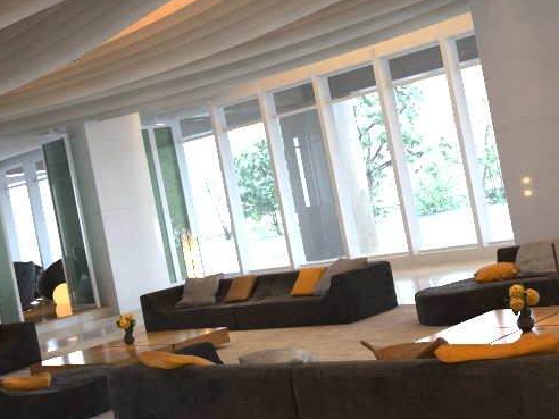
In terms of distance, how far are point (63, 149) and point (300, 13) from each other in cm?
828

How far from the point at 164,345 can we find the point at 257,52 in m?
4.58

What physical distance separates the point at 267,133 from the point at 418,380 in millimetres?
13444

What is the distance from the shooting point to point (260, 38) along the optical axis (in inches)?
523

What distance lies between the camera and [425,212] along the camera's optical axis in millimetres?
16499

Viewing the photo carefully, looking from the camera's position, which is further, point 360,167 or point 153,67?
point 360,167

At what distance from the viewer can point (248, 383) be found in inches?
242

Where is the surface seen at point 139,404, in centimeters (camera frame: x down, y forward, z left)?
(134, 695, 96)

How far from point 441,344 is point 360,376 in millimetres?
473

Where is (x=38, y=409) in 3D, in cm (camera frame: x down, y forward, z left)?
(168, 855, 203)

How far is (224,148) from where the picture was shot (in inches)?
766

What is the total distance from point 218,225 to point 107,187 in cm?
266

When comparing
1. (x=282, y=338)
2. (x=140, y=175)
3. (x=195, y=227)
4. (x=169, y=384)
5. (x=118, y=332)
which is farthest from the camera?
(x=195, y=227)

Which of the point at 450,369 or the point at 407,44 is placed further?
the point at 407,44

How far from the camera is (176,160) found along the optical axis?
20200mm

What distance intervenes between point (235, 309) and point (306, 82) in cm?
638

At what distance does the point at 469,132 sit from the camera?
51.4 ft

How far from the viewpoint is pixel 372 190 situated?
17221 mm

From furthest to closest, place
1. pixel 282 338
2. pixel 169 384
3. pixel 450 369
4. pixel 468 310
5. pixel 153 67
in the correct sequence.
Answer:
pixel 153 67, pixel 282 338, pixel 468 310, pixel 169 384, pixel 450 369

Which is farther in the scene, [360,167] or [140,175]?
[140,175]

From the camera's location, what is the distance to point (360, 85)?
1707cm

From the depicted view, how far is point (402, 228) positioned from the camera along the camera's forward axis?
1689 cm

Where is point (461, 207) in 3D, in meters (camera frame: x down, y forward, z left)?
(-0.04, 15.99, -2.90)
